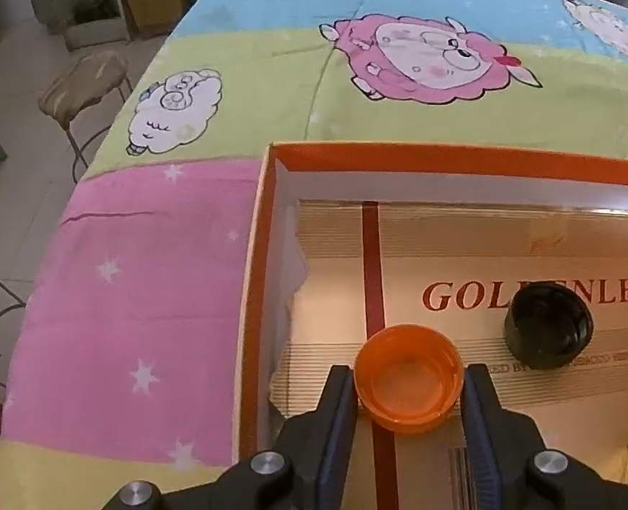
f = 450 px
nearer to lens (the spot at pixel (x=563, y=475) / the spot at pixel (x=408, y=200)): The spot at pixel (x=563, y=475)
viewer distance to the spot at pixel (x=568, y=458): 6.9 cm
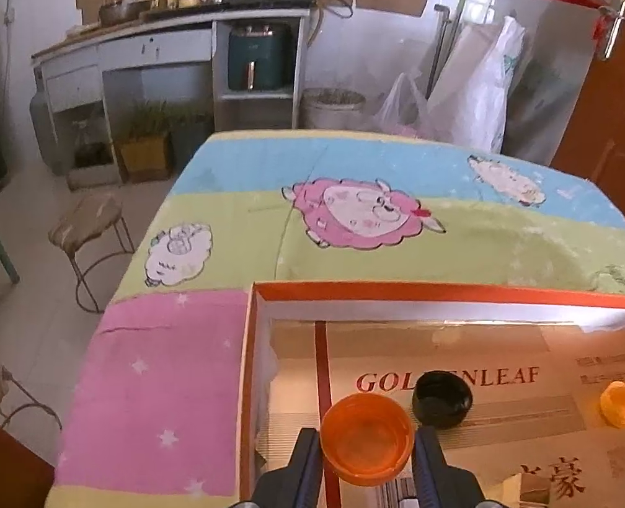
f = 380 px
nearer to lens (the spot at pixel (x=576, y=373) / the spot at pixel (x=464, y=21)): The spot at pixel (x=576, y=373)
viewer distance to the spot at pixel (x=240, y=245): 28.1 cm
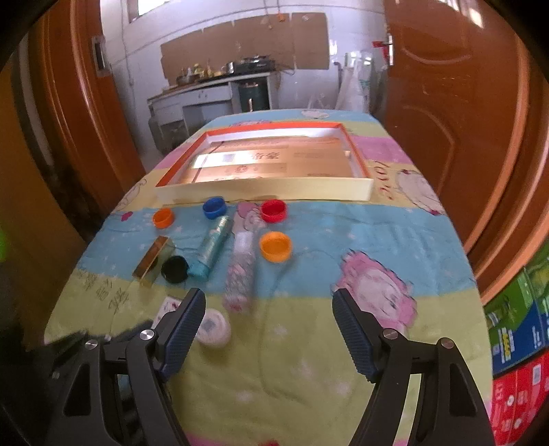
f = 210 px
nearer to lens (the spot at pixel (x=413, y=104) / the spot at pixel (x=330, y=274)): The spot at pixel (x=330, y=274)
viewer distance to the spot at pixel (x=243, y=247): 19.5 cm
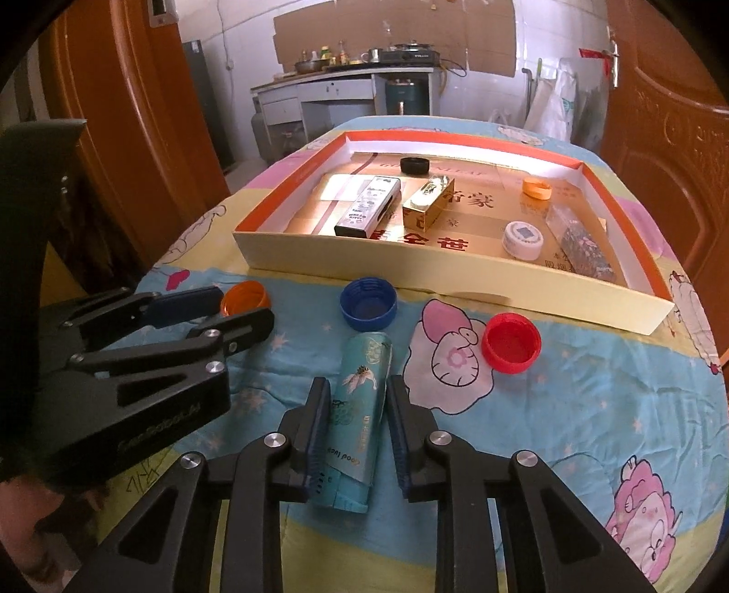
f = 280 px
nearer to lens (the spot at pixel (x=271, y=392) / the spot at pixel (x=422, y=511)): The spot at pixel (x=422, y=511)
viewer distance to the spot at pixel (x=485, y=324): 14.0 cm
